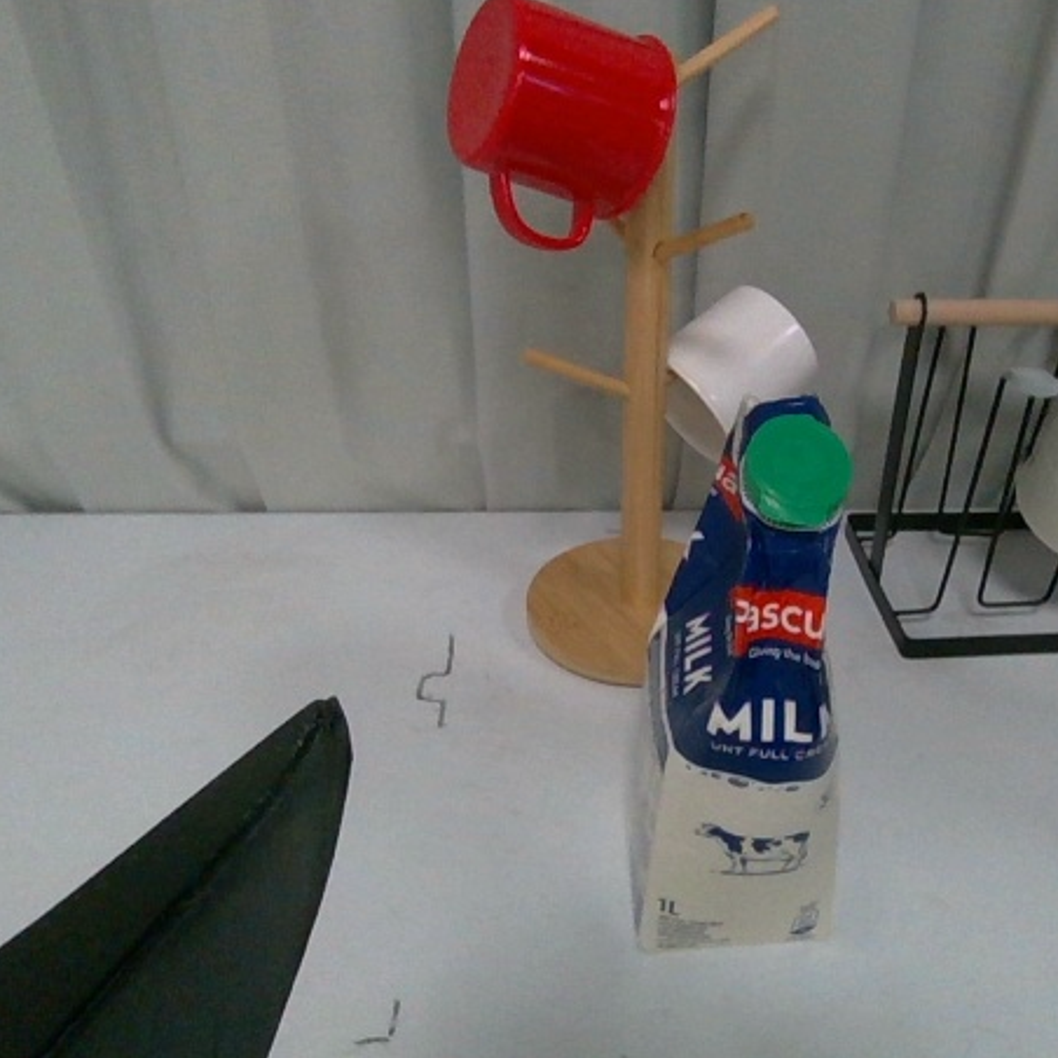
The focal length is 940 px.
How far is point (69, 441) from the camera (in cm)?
57.3
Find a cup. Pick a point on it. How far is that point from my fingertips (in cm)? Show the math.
Where the fingertips would meet: pixel (712, 710), depth ≈ 10.2 cm
Cup: pixel (560, 99), depth ≈ 34.5 cm
Ahead = object depth − fingertip depth = 34.5 − 10.2 = 24.3 cm
Right of the fingertips ≈ -3.5 cm
Down from the fingertips ≈ -17.5 cm
Distance = √(ahead² + right² + down²) = √(24.3² + (-3.5)² + (-17.5)²) = 30.1 cm
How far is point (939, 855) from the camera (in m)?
0.396
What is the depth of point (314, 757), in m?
0.090
